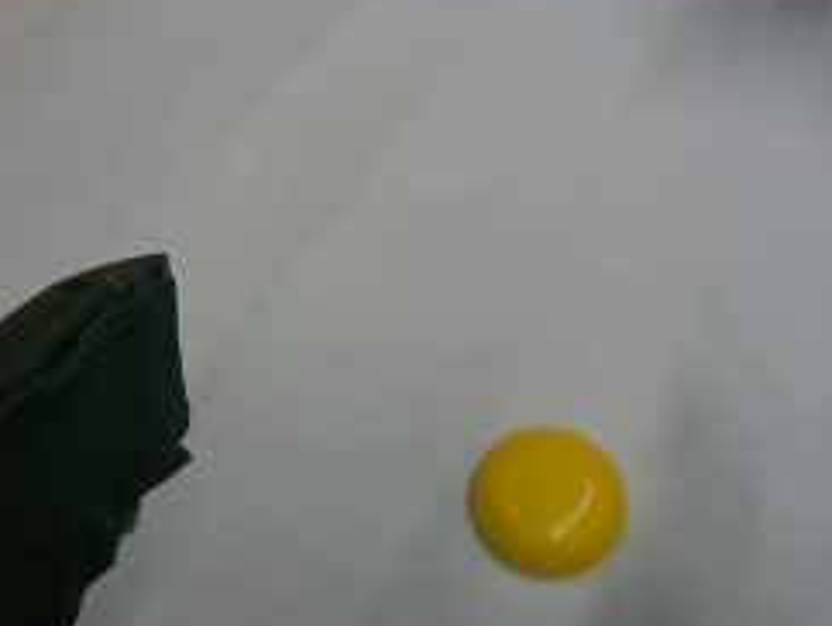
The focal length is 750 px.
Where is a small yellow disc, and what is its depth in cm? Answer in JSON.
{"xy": [544, 490], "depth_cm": 14.0}
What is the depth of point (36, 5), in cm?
24.5
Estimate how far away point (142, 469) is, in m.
0.08
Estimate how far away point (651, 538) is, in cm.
14.1
